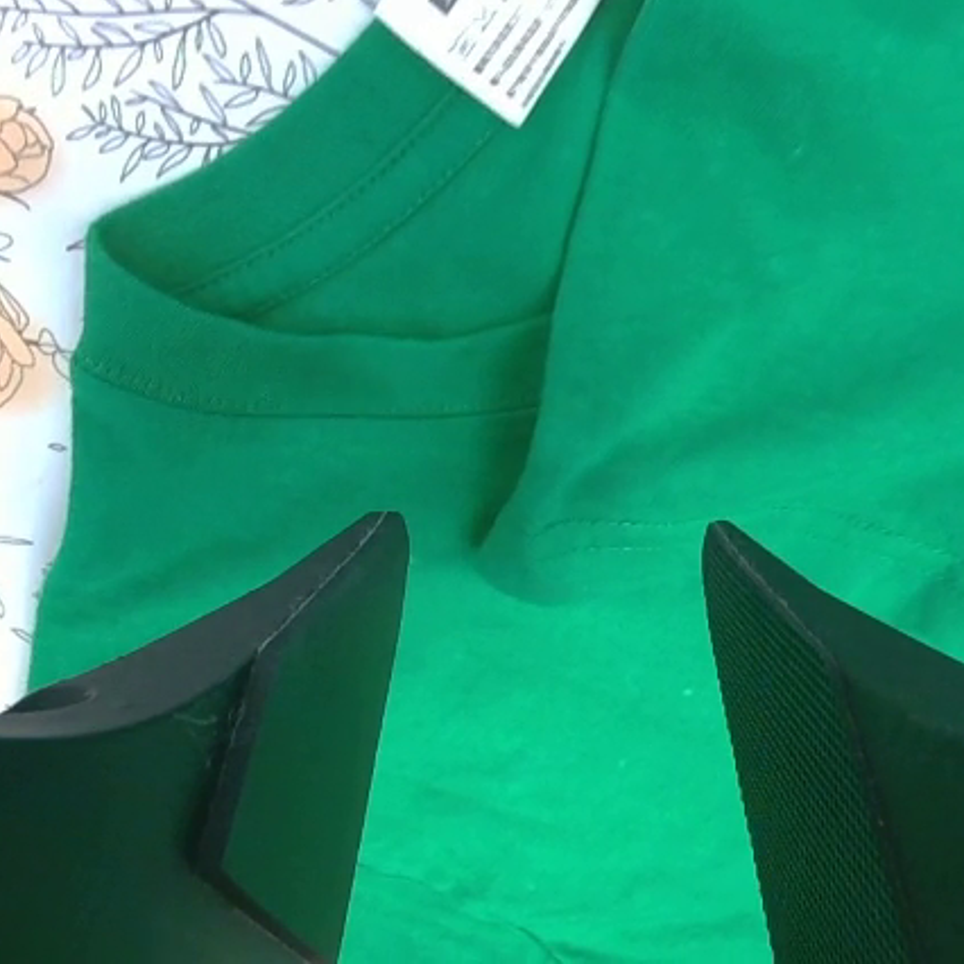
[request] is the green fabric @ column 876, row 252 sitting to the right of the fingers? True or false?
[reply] true
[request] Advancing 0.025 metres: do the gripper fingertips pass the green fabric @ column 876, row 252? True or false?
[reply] false
